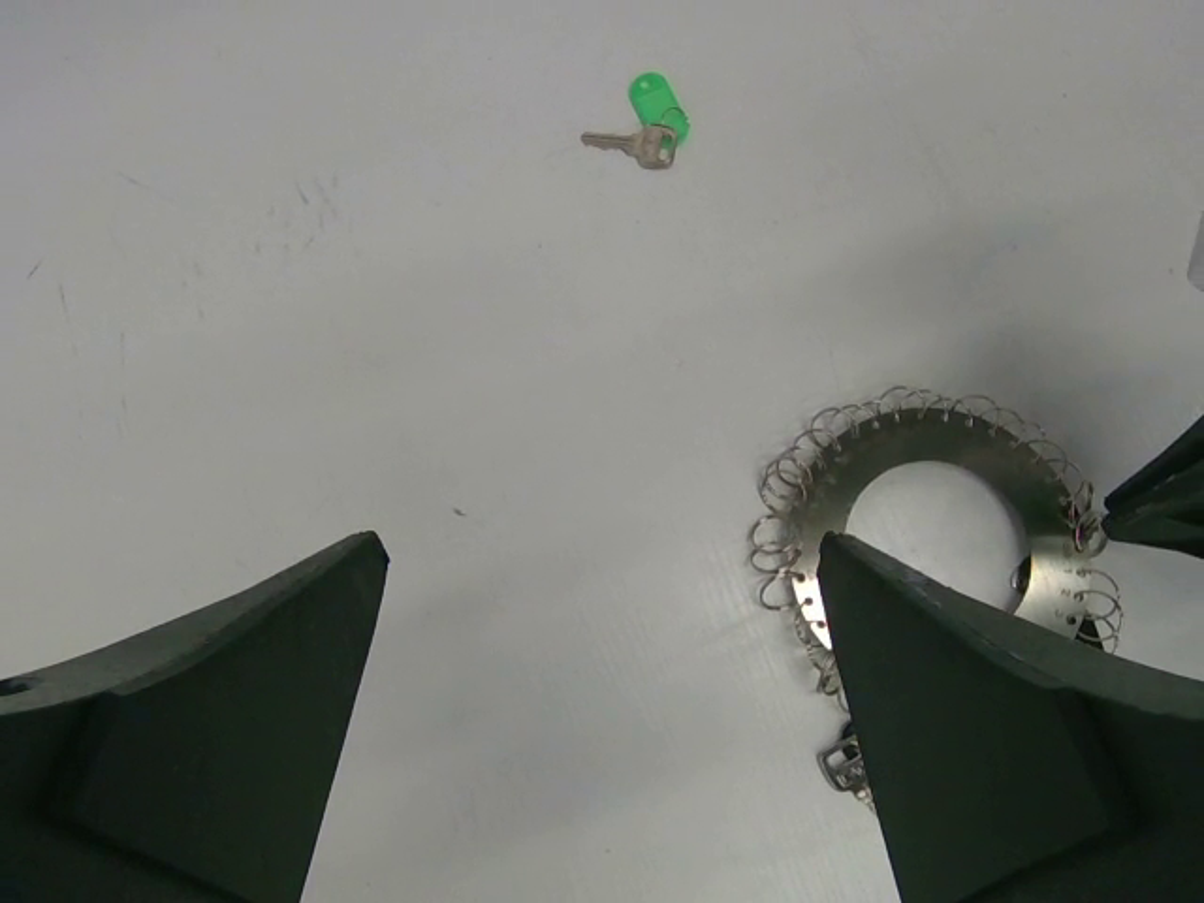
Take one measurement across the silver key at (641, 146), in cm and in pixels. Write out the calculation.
True size ≈ 4.2 cm
Endpoints: (599, 146), (674, 146)
Size in the image = 674 − 599 = 75 px
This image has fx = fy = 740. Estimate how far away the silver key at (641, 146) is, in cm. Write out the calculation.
Distance = focal length × true size / size in the image = 740 × 4.2 / 75 = 41.4 cm
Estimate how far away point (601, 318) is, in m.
0.386
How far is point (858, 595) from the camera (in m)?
0.128
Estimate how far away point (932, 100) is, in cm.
40.1
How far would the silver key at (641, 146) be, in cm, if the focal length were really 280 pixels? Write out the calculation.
Distance = focal length × true size / size in the image = 280 × 4.2 / 75 = 15.7 cm
